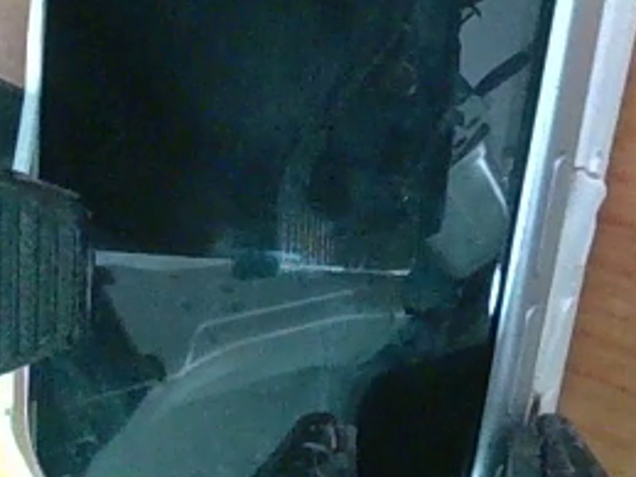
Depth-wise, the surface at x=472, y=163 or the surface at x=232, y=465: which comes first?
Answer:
surface at x=472, y=163
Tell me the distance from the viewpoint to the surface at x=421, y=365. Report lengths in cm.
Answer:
9.5
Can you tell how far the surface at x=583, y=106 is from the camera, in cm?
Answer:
8.8
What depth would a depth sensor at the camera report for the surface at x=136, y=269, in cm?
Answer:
11.4
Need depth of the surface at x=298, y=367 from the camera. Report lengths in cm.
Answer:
10.3
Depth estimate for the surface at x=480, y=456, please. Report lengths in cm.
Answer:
9.4
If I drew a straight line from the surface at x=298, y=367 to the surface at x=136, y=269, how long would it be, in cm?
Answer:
2.4
